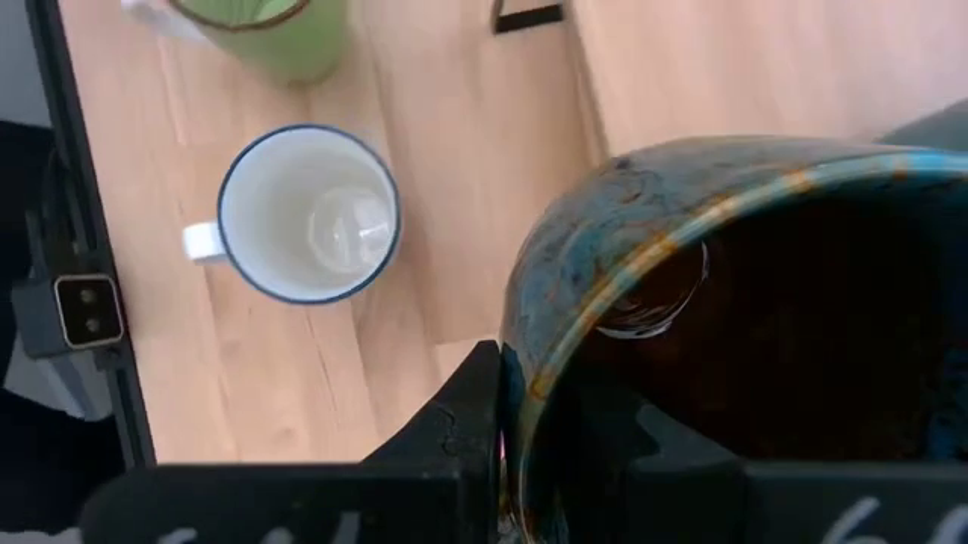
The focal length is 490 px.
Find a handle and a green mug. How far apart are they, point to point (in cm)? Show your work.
Handle: at (203, 244), depth ≈ 24.0 cm
Green mug: at (283, 35), depth ≈ 24.6 cm
Difference in the image plane ≈ 11.2 cm
Depth difference = 24.6 − 24.0 = 0.6 cm
Total distance = √(difference in the image plane² + depth difference²) = √(11.2² + 0.6²) = 11.2 cm
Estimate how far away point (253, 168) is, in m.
0.23
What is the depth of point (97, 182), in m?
0.33
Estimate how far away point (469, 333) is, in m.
0.35
